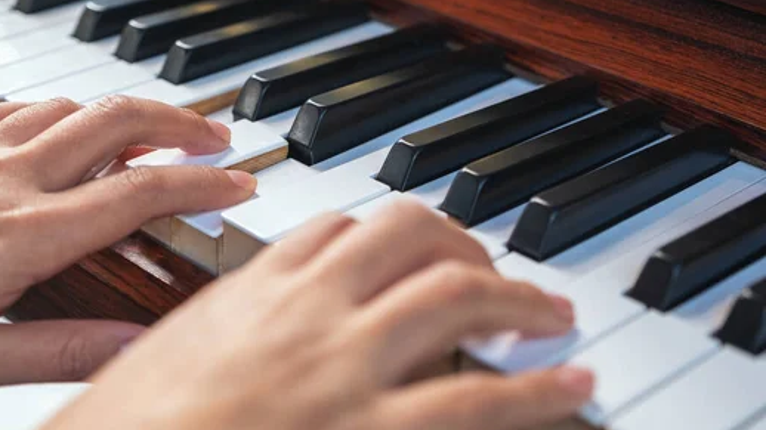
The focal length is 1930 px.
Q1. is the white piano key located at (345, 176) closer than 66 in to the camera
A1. Yes

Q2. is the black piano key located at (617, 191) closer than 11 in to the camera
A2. No

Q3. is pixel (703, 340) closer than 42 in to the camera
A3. Yes

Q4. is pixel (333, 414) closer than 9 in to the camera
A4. No

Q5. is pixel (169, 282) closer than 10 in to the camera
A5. No

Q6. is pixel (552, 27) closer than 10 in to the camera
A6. No

